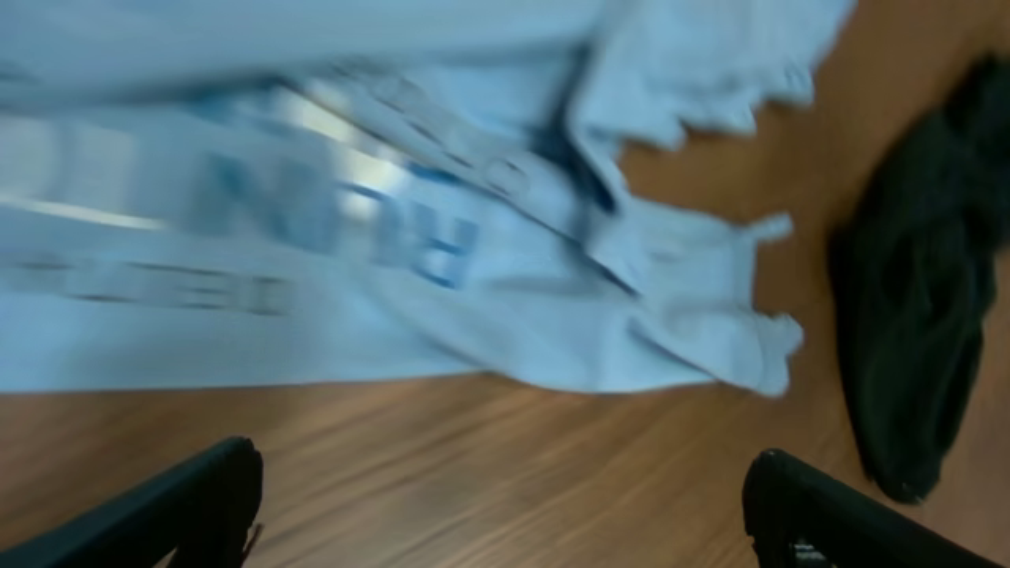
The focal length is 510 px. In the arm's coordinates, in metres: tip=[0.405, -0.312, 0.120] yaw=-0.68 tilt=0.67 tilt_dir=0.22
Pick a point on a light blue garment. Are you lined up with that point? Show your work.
Light blue garment: at (223, 261)
Going straight down, the gripper lands at: (366, 381)
Gap right in the picture ≈ -0.053 m
Gap up in the picture ≈ 0.047 m
Picture right, in the arm's axes = (cos(yaw), sin(yaw)) = (cos(-0.68), sin(-0.68)) = (0.778, -0.629)
Picture up, in the arm's axes = (-sin(yaw), cos(yaw)) = (0.629, 0.778)
Move = gap right × picture right + gap up × picture up = -0.053 × (0.778, -0.629) + 0.047 × (0.629, 0.778) = (-0.012, 0.070) m
Goal = tip + move = (0.405, -0.312) + (-0.012, 0.070) = (0.393, -0.242) m
Length of the move = √((-0.012)² + 0.070²) = 0.071 m
Lined up (within 0.02 m)? 0.071 ≥ 0.02, so no
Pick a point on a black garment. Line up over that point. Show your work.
Black garment: at (912, 250)
Going straight down, the gripper lands at: (366, 381)
Gap right in the picture ≈ 0.363 m
Gap up in the picture ≈ 0.075 m
Picture right, in the arm's axes = (cos(yaw), sin(yaw)) = (cos(-0.68), sin(-0.68)) = (0.778, -0.629)
Picture up, in the arm's axes = (-sin(yaw), cos(yaw)) = (0.629, 0.778)
Move = gap right × picture right + gap up × picture up = 0.363 × (0.778, -0.629) + 0.075 × (0.629, 0.778) = (0.330, -0.170) m
Goal = tip + move = (0.405, -0.312) + (0.330, -0.170) = (0.735, -0.482) m
Length of the move = √(0.330² + (-0.170)²) = 0.371 m
Lined up already (within 0.02 m)? 0.371 ≥ 0.02, so no
